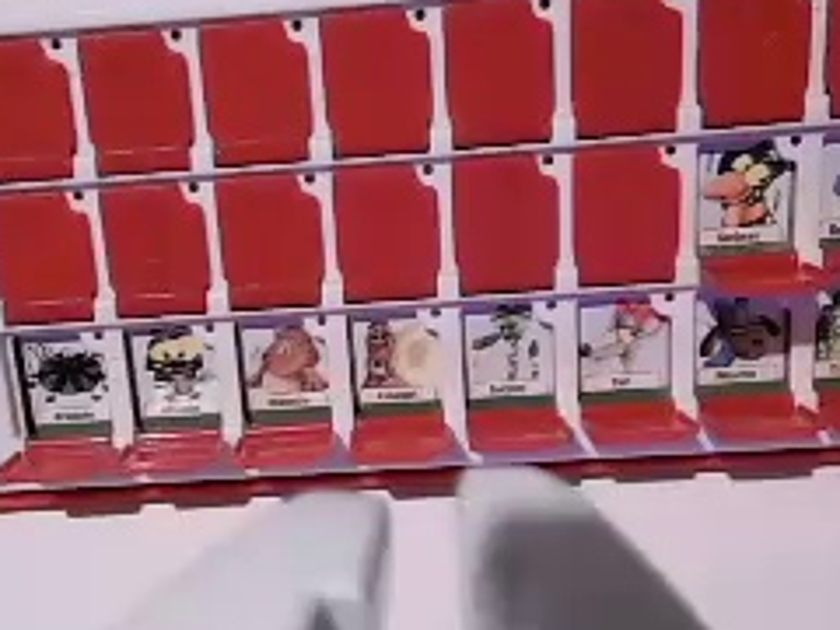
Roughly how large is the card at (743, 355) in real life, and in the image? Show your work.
Physical span ≈ 2.5 cm
Endpoints: (743, 299), (743, 390)
Span in pixels = 390 - 299 = 91 px
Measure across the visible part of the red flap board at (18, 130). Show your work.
Physical span ≈ 3.5 cm
Endpoints: (7, 41), (25, 180)
Span in pixels = √((25 - 7)² + (180 - 41)²) = 140 px
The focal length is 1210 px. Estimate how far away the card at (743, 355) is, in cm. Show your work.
Depth = focal length · physical span / span in pixels = 1210 · 2.5 / 91 = 33.2 cm
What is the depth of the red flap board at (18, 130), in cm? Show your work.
Depth = focal length · physical span / span in pixels = 1210 · 3.5 / 140 = 30.2 cm
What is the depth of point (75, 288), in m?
0.327
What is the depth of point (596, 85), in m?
0.303
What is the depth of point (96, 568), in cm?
34.4
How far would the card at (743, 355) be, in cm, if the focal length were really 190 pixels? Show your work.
Depth = focal length · physical span / span in pixels = 190 · 2.5 / 91 = 5.2 cm
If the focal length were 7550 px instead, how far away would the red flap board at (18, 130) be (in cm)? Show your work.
Depth = focal length · physical span / span in pixels = 7550 · 3.5 / 140 = 188.8 cm
